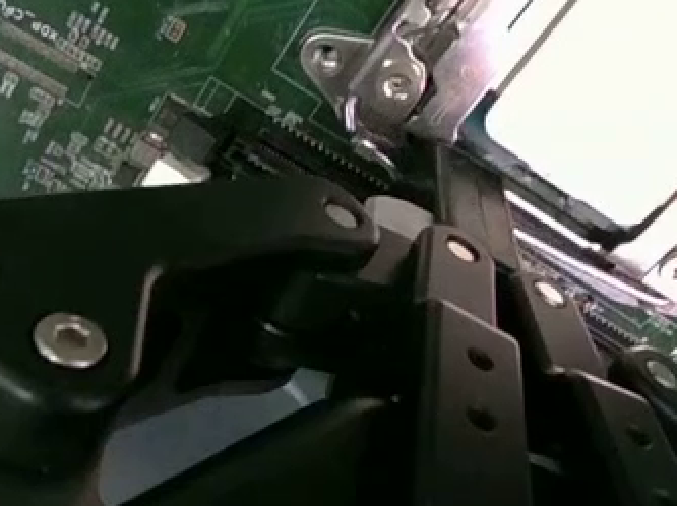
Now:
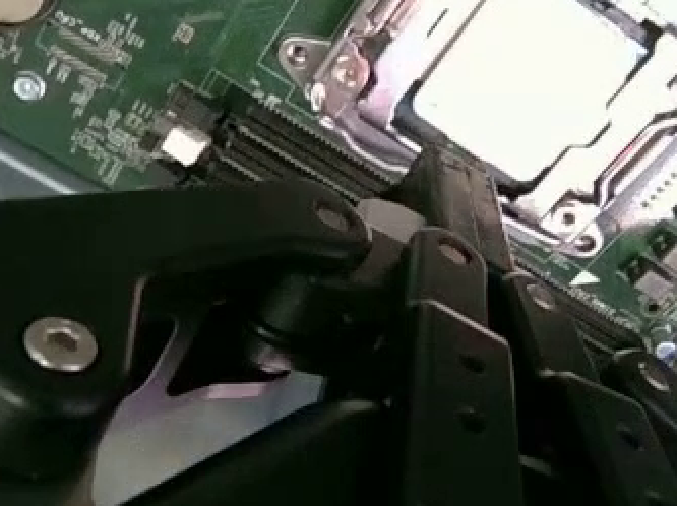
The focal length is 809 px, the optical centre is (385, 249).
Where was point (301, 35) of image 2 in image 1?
[333, 31]
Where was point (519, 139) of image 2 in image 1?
[626, 170]
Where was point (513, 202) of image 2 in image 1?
[609, 251]
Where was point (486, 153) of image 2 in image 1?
[578, 188]
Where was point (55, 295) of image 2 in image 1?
on the gripper
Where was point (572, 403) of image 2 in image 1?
on the gripper
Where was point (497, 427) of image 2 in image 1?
on the gripper
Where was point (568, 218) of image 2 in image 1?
out of view
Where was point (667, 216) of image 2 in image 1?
out of view
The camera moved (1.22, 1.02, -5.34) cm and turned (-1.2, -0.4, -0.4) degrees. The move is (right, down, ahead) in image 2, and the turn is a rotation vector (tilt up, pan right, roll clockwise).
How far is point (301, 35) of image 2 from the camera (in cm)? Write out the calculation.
Match in image 1: (333, 31)
Lens distortion: small
With the camera's turn undone = (333, 31) rotated by (1.2, 0.4, 0.4) degrees = (340, 12)
Disparity in x = 340 - 301 = 39 px
Pixels from centre = 340 - 385 = -45 px
Depth = (focal length * move right - pixels from centre * move ahead) / disparity = (809 * 1.22 - (-45) * (-5.34)) / 39 = (986.98 - 240.3) / 39 = 746.68 / 39 = 19.1 cm
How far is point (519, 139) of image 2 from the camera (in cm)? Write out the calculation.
Match in image 1: (626, 170)
Lens distortion: small
With the camera's turn undone = (626, 170) rotated by (1.2, 0.4, 0.4) degrees = (633, 154)
Disparity in x = 633 - 519 = 114 px
Pixels from centre = 633 - 385 = 248 px
Depth = (focal length * move right - pixels from centre * move ahead) / disparity = (809 * 1.22 - 248 * (-5.34)) / 114 = (986.98 - (-1324.32)) / 114 = 2311.3 / 114 = 20.3 cm
